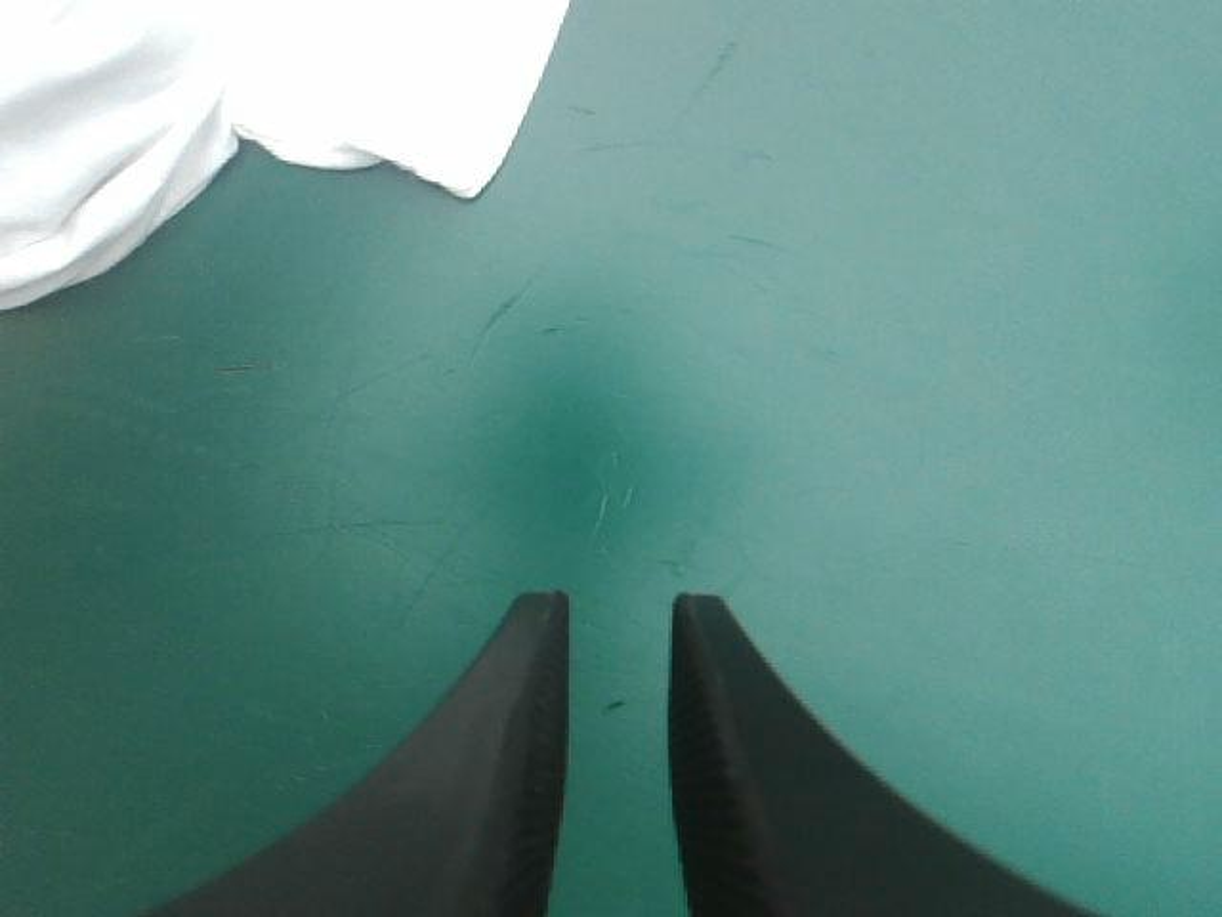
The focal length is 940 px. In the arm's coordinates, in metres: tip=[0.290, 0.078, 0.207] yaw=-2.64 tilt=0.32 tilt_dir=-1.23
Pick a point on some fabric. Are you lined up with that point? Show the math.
Fabric: at (128, 96)
Where the gripper would land: (588, 512)
Offset right in the image ~ -0.110 m
Offset up in the image ~ 0.098 m
Image right, in the arm's axes = (cos(yaw), sin(yaw)) = (cos(-2.64), sin(-2.64)) = (-0.877, -0.481)
Image up, in the arm's axes = (-sin(yaw), cos(yaw)) = (0.481, -0.877)
Move = offset right * image right + offset up * image up = -0.110 * (-0.877, -0.481) + 0.098 * (0.481, -0.877) = (0.144, -0.033) m
Target = tip + move = (0.290, 0.078) + (0.144, -0.033) = (0.434, 0.045) m
Length of the move = sqrt(0.144**2 + (-0.033)**2) = 0.148 m
Lined up (within 0.02 m)? 0.148 >= 0.02, so no
